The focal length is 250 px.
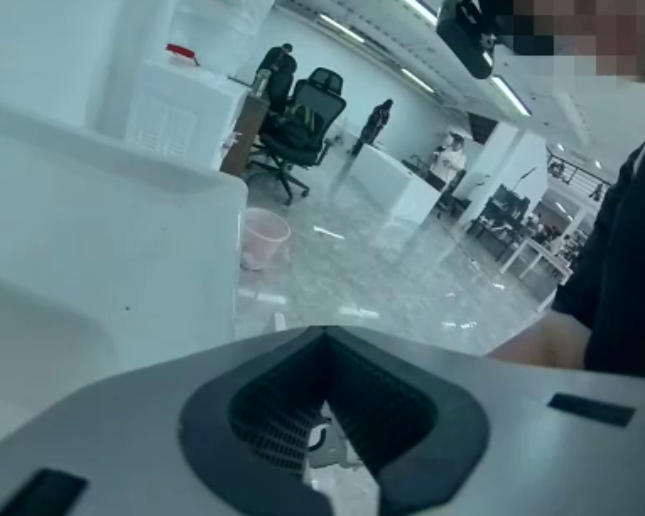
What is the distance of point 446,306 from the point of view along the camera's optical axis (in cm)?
228.9

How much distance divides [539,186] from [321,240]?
6.194 meters

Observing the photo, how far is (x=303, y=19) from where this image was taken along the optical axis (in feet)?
12.654

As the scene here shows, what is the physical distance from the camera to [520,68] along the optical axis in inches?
103.73

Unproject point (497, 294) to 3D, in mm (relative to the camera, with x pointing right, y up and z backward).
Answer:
(2357, -571, -3127)

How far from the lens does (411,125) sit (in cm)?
499.6

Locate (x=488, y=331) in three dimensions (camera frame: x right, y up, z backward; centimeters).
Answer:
(163.0, -78.3, -229.7)

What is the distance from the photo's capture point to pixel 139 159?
23.9 cm

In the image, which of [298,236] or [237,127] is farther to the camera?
[298,236]

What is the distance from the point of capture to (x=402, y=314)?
1.903m

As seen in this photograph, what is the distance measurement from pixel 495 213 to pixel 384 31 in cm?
470.8

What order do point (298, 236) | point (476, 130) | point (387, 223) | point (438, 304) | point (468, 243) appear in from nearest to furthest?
point (298, 236)
point (438, 304)
point (387, 223)
point (468, 243)
point (476, 130)

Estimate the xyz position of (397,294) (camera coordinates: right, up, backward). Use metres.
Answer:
(0.608, -0.306, -2.063)

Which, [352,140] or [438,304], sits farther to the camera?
[352,140]

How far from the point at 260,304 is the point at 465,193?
571.1 cm

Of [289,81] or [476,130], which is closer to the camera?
[289,81]

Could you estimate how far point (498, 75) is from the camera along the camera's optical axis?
3011 millimetres

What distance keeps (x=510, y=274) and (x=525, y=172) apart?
8.743 ft

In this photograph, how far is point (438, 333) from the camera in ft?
6.296

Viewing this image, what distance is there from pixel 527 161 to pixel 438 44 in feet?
11.188

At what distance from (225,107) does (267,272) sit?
107.8cm

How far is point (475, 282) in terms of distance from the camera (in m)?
3.069

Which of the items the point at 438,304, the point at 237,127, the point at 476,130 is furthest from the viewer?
the point at 476,130
